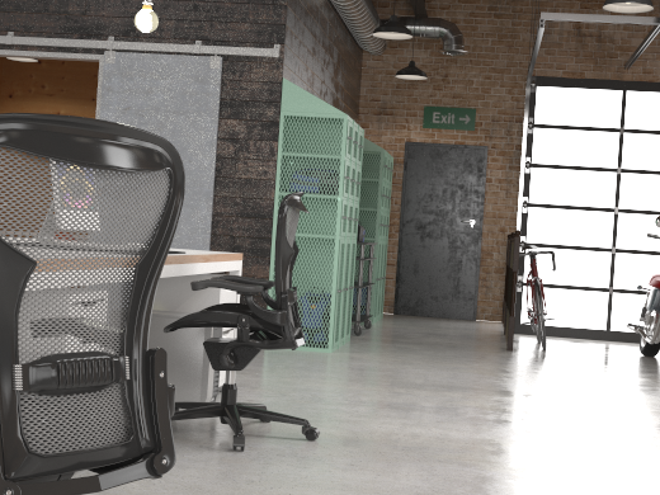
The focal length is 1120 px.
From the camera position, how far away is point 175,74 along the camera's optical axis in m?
8.80

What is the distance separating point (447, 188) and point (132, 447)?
11.5 metres

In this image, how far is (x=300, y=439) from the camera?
494 centimetres

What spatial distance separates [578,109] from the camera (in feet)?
43.8

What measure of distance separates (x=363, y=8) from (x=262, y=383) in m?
5.40

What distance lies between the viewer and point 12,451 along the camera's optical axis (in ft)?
6.35

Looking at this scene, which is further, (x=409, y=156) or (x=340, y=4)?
(x=409, y=156)

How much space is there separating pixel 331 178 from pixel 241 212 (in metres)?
0.75

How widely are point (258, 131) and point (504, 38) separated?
5632mm

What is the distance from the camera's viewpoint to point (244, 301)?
875cm

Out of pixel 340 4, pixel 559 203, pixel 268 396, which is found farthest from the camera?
pixel 559 203

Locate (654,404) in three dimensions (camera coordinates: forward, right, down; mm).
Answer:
(6901, 2000, 966)

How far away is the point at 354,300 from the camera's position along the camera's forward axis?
11.7 meters

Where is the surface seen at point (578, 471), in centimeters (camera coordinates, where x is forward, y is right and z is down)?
(463, 103, 92)

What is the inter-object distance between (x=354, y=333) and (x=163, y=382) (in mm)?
8083

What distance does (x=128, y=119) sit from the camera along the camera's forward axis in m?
8.85

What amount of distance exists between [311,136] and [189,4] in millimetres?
1406

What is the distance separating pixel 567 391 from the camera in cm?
725

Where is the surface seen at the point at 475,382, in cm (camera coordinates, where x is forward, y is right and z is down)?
(740, 96, 89)

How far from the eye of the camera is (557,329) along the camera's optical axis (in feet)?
43.8

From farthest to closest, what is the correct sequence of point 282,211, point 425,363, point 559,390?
1. point 425,363
2. point 559,390
3. point 282,211

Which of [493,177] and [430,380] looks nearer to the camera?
[430,380]

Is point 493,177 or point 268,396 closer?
point 268,396
